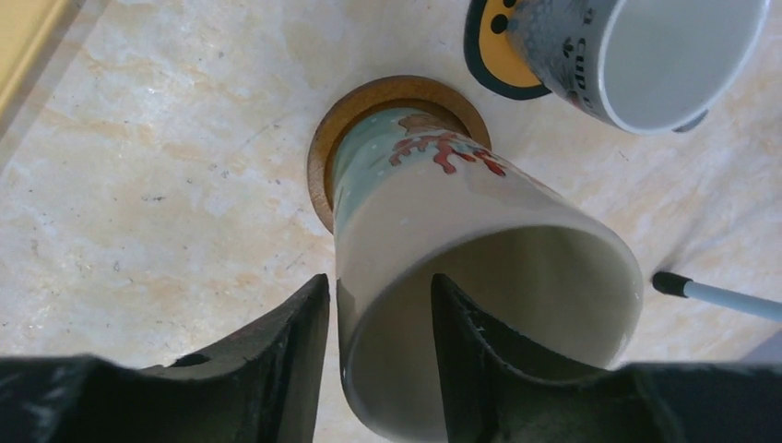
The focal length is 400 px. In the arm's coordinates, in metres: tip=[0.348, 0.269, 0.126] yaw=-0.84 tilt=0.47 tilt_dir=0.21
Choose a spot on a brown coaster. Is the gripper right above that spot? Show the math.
Brown coaster: pixel (403, 91)
Where the gripper would land: (341, 183)
Gap right in the picture ~ 0.034 m
Gap up in the picture ~ 0.053 m
Picture right, in the arm's axes = (cos(yaw), sin(yaw)) = (cos(-0.84), sin(-0.84)) = (0.667, -0.745)
Picture up, in the arm's axes = (-sin(yaw), cos(yaw)) = (0.745, 0.667)
Move = gap right * picture right + gap up * picture up = 0.034 * (0.667, -0.745) + 0.053 * (0.745, 0.667) = (0.062, 0.010) m
Goal = tip + move = (0.348, 0.269) + (0.062, 0.010) = (0.410, 0.279) m
Length of the move = sqrt(0.062**2 + 0.010**2) = 0.063 m
Lined up (within 0.02 m)? 0.063 >= 0.02, so no
